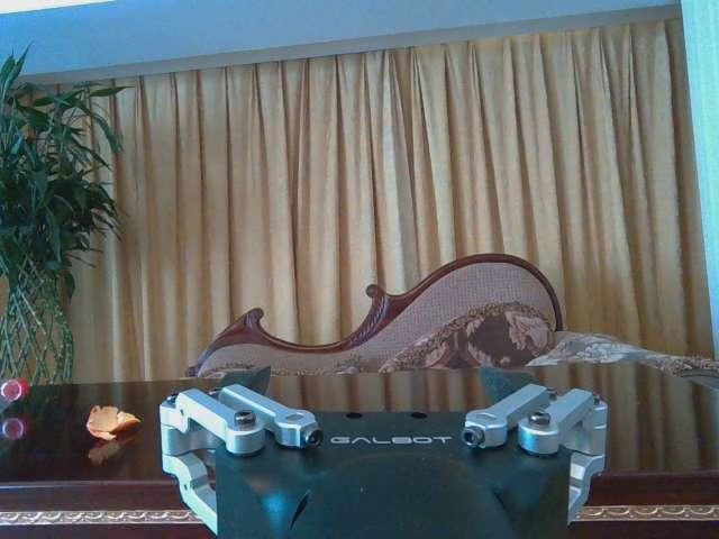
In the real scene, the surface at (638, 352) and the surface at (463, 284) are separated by 0.78 m, point to point.
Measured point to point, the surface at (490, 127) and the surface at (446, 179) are 0.40 m apart.
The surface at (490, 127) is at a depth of 2.56 m.
